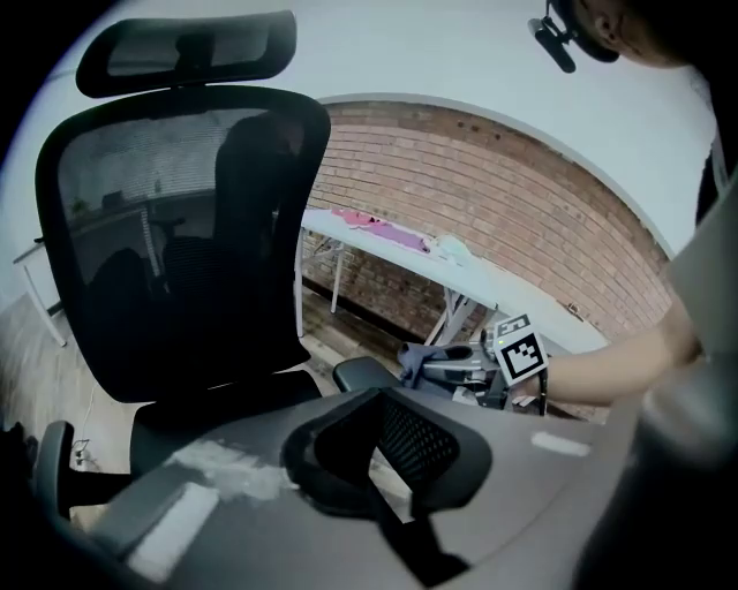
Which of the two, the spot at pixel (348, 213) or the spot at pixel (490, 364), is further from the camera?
spot at pixel (348, 213)
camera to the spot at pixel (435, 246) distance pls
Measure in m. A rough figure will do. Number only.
0.54
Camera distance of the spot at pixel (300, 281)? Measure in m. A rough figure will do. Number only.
0.83
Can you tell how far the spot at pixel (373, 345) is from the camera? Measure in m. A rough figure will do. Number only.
1.17
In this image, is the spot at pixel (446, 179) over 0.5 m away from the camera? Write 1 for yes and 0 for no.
1
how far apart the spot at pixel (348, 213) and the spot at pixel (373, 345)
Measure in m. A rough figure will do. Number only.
0.83
